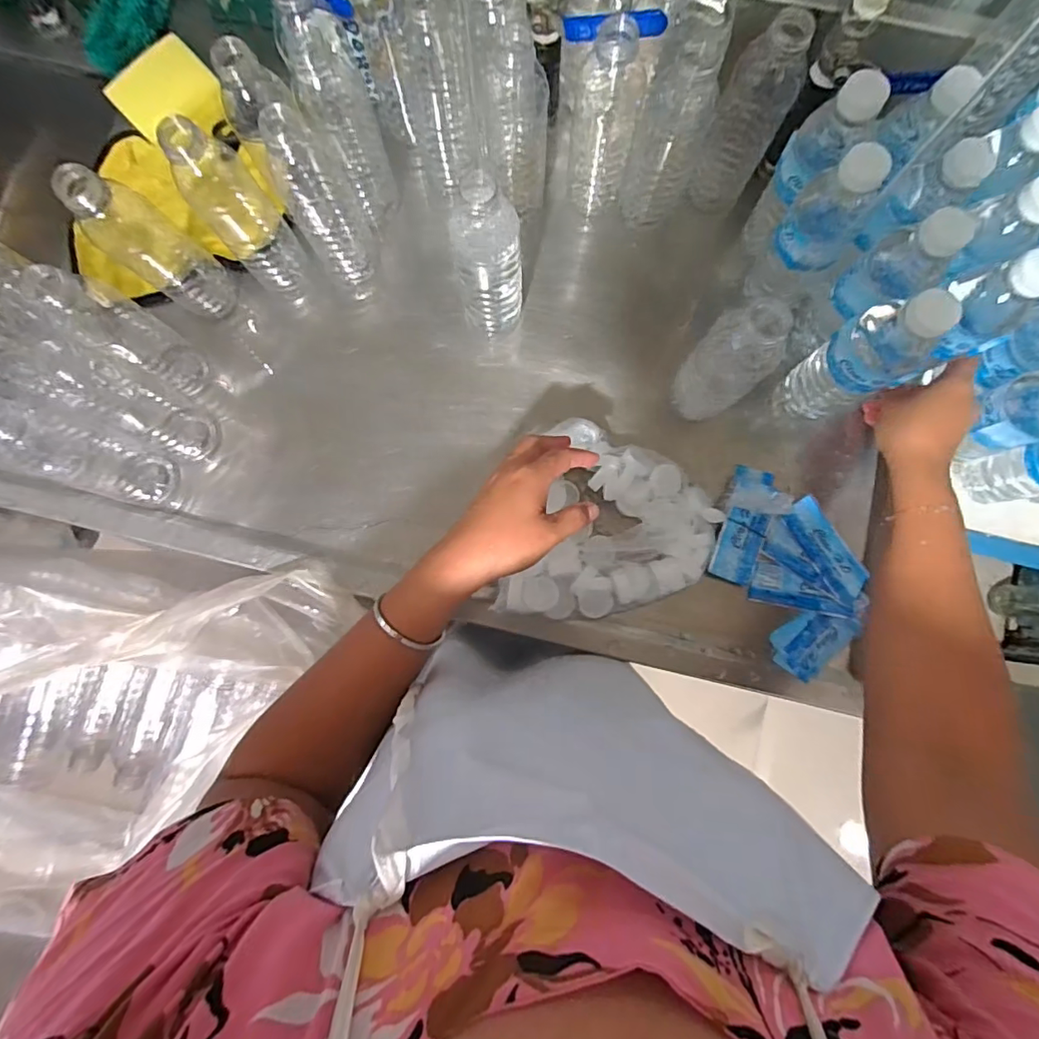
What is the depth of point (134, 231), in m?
0.45
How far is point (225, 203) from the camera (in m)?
0.46
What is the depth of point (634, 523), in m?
0.47
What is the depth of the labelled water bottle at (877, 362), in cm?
44.3
